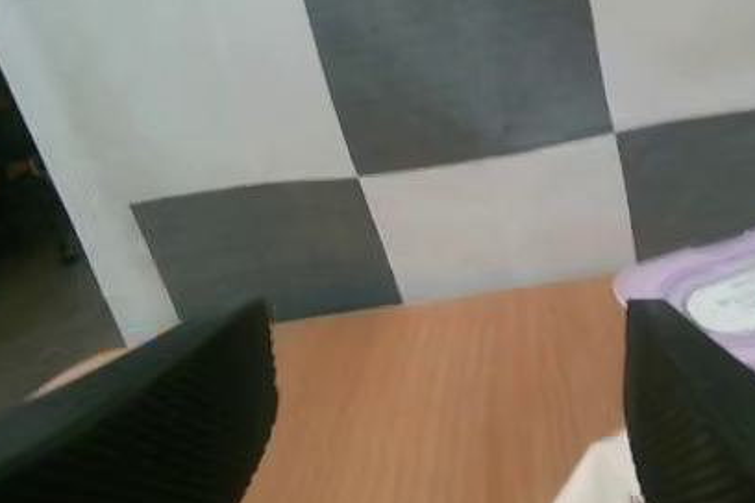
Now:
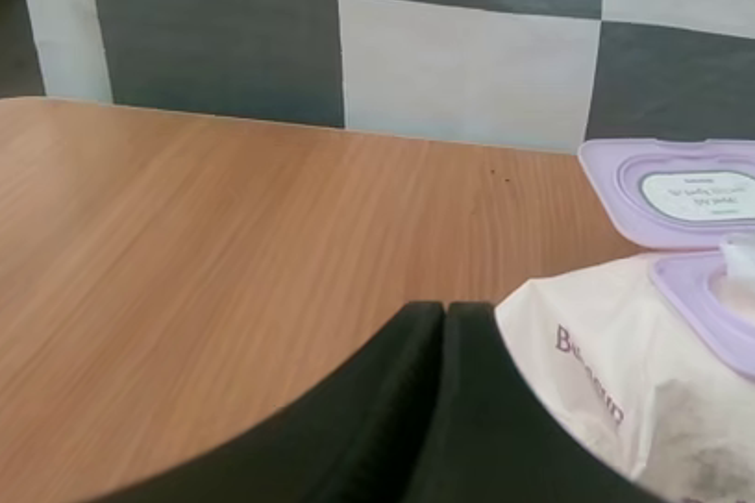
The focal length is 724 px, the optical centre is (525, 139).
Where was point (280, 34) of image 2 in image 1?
[318, 231]
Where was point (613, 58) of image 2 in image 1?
[637, 165]
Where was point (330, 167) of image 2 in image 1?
[394, 348]
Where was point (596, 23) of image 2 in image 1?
[611, 137]
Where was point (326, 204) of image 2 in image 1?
[397, 390]
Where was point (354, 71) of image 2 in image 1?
[395, 247]
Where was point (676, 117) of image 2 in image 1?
[719, 203]
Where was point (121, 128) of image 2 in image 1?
hidden
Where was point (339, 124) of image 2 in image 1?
[397, 301]
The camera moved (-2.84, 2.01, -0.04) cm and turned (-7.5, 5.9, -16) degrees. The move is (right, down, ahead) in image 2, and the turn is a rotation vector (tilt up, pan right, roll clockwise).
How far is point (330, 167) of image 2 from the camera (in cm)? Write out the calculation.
Same point in image 1: (394, 348)
Lens distortion: small
With the camera's turn undone = (394, 348) rotated by (7.5, -5.9, 16) degrees = (280, 200)
Shift in x = 280 - 330 = -50 px
Pixels from centre = 280 - 525 = -245 px
Depth = (focal length × move right - pixels from centre × move ahead) / shift = (724 × (-2.84) - (-245) × (-0.04)) / (-50) = (-2056.16 - 9.8) / (-50) = -2065.96 / (-50) = 41.3 cm
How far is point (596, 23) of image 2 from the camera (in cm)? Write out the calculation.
Same point in image 1: (611, 137)
Lens distortion: small
With the camera's turn undone = (611, 137) rotated by (7.5, -5.9, 16) degrees = (548, 57)
Shift in x = 548 - 596 = -48 px
Pixels from centre = 548 - 525 = 23 px
Depth = (focal length × move right - pixels from centre × move ahead) / shift = (724 × (-2.84) - 23 × (-0.04)) / (-48) = (-2056.16 - (-0.92)) / (-48) = -2055.24 / (-48) = 42.8 cm
